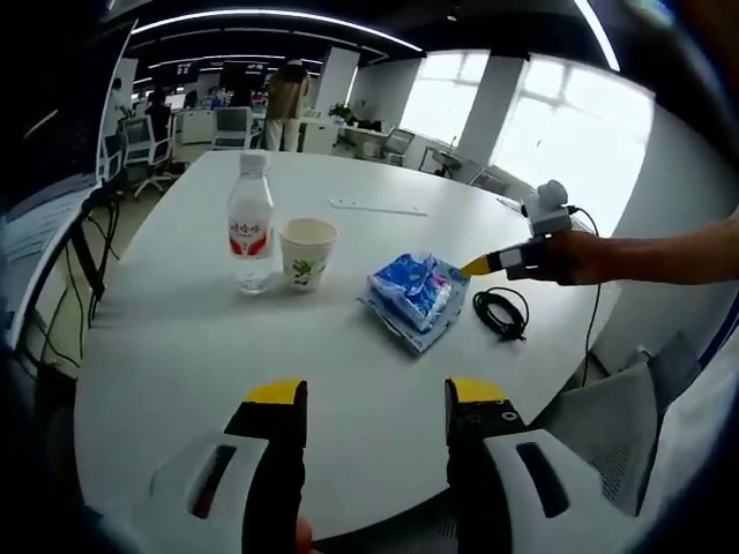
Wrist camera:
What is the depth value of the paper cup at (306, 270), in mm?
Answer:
292
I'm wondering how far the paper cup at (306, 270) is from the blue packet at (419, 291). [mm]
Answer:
155
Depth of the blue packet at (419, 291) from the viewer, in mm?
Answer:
336
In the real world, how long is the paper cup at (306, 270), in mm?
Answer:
93
